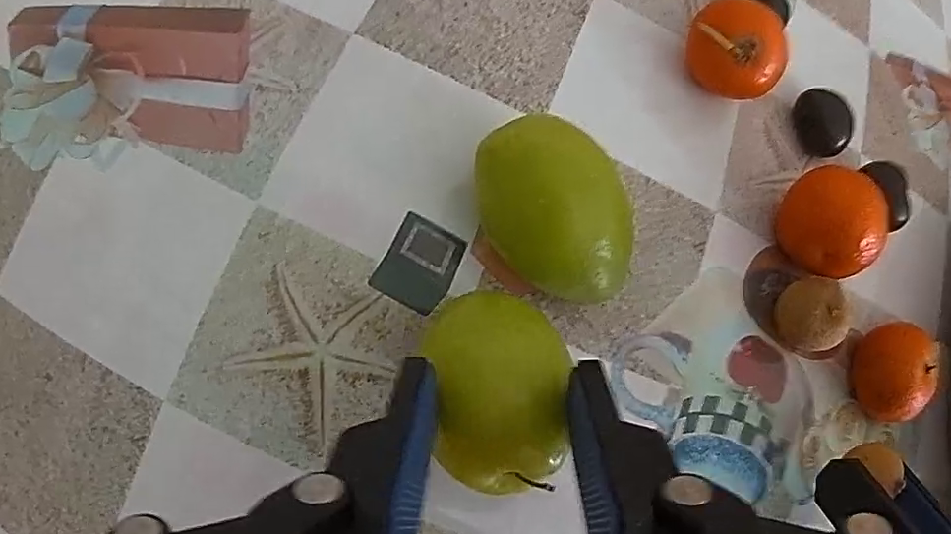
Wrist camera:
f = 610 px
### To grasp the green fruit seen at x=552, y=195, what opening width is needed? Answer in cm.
Approximately 3.7 centimeters.

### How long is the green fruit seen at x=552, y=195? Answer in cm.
Approximately 5.3 centimeters.

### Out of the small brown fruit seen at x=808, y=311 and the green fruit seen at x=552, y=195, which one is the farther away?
The small brown fruit.

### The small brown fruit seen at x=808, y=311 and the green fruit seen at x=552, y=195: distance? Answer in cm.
Approximately 9.9 centimeters.

